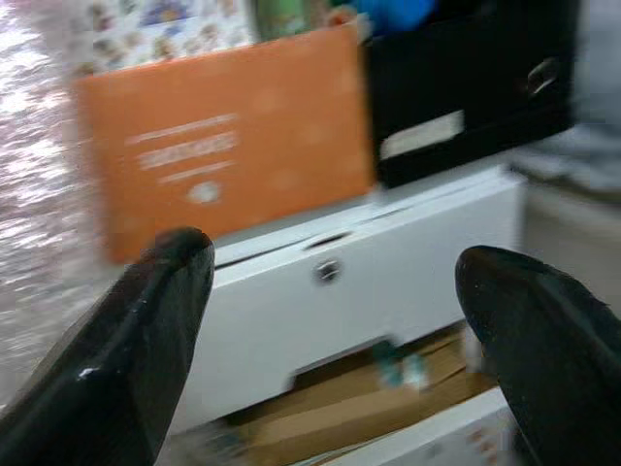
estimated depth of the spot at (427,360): 21.2 inches
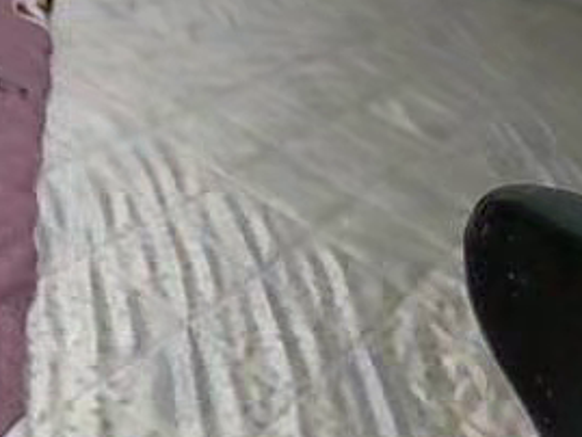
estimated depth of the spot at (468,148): 41.1 inches
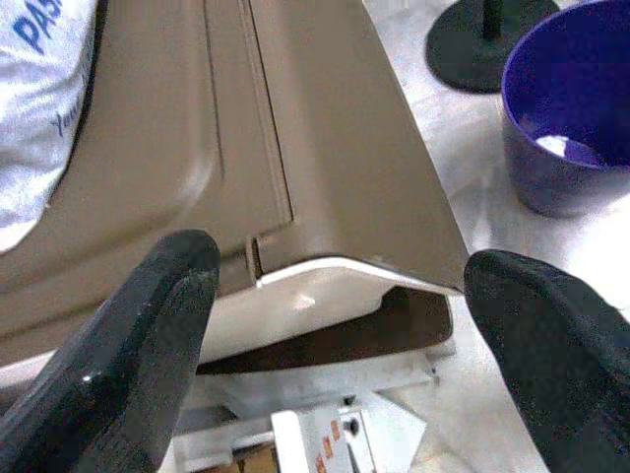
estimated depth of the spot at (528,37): 21.7 inches
